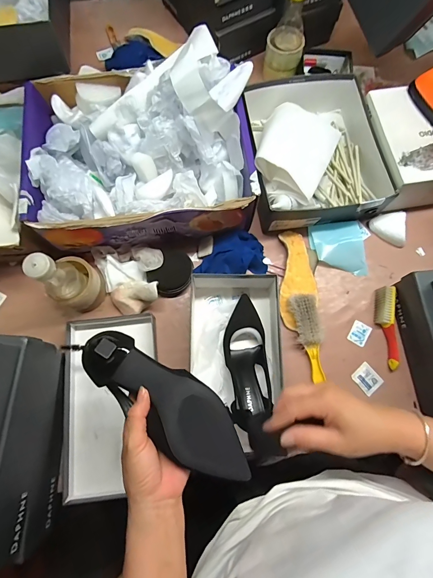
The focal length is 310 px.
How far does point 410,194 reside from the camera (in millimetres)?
644

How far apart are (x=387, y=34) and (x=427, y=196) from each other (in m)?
0.329

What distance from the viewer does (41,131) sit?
1.992ft

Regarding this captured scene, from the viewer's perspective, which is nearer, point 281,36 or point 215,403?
point 215,403

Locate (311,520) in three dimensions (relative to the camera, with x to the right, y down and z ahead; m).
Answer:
(0.090, 0.219, 0.296)

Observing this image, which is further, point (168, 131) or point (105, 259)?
point (105, 259)

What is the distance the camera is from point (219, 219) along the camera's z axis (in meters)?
0.582

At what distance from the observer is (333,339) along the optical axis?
619 mm

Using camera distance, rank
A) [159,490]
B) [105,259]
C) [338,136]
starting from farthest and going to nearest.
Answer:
[338,136] > [105,259] > [159,490]

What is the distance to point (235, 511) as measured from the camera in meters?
0.386

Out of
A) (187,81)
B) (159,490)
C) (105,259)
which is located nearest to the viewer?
(159,490)

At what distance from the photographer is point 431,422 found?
0.322 meters

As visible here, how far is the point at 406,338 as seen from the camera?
1.989 feet

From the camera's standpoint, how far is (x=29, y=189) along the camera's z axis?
1.764 ft

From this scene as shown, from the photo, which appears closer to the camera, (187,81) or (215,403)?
(215,403)

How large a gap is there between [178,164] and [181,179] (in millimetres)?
47

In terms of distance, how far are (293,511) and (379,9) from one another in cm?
86.3

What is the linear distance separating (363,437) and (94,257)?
21.73 inches

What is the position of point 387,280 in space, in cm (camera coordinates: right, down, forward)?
(36.0, -1.8, 65.9)

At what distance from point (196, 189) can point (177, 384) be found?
372 millimetres

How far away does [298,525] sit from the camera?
0.301 meters

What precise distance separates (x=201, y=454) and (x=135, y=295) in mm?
339

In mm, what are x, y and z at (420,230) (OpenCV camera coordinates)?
(431, -123, 661)
